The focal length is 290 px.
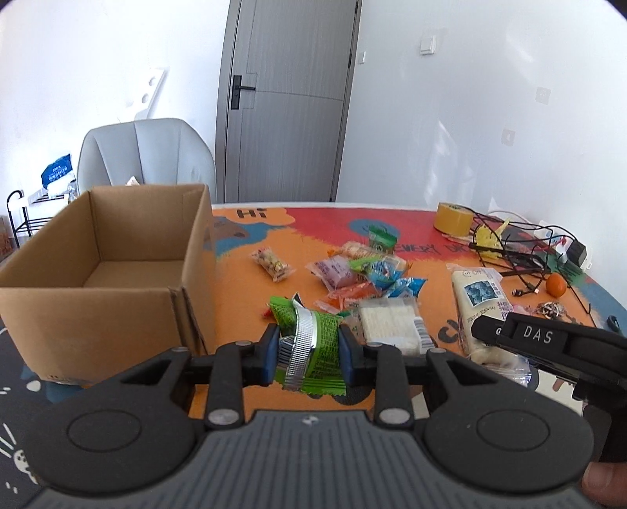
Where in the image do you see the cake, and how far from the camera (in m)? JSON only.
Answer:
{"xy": [480, 298], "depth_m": 0.199}

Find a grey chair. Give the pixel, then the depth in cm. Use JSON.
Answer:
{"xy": [145, 157], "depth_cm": 77.1}

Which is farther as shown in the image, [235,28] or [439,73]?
[235,28]

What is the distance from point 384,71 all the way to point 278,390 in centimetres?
163.8

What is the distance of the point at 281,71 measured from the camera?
5.071ft

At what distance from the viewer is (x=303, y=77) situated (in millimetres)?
1603

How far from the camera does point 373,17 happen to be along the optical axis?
1.288m

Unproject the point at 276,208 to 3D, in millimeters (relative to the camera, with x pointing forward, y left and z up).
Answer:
(532, 59, 99)

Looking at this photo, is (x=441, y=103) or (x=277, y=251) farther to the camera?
(x=441, y=103)

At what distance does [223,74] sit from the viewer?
1.454m

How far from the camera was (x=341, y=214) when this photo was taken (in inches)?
21.32

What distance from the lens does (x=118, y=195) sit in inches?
10.64

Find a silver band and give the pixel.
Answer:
[314,337]

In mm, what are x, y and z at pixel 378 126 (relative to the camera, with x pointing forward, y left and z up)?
(1452, -381, 747)

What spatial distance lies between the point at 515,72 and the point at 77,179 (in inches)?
51.91

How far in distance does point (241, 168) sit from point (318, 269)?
166.9cm

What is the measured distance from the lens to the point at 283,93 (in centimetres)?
162.5

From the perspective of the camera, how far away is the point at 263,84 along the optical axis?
156.0 centimetres

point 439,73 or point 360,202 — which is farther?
point 360,202

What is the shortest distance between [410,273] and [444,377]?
1.041 ft

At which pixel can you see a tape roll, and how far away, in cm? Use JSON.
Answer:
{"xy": [451, 219], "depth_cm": 51.3}
